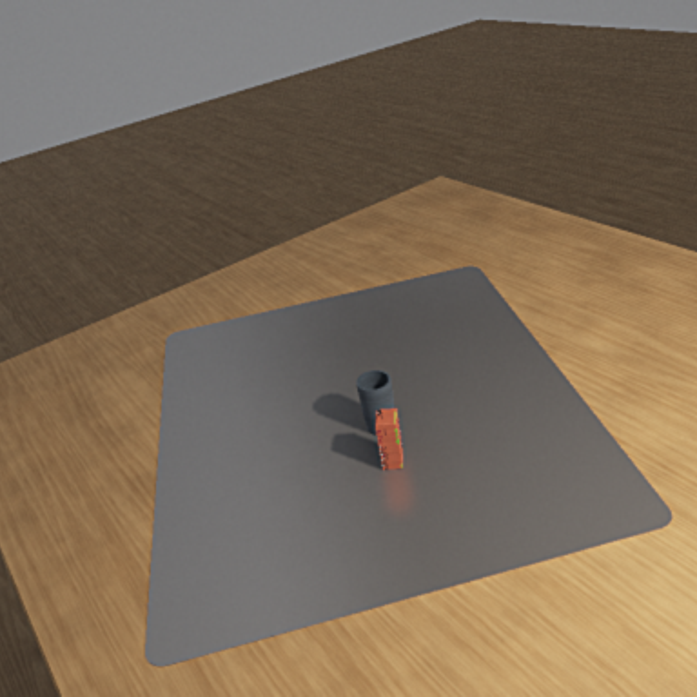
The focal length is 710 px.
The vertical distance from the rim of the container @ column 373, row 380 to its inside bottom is 0.050 metres.
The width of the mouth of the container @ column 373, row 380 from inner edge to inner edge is 0.027 metres.
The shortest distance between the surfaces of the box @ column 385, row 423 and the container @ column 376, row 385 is 0.024 metres.
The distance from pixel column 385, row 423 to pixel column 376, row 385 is 0.074 metres.
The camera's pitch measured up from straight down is 57°.
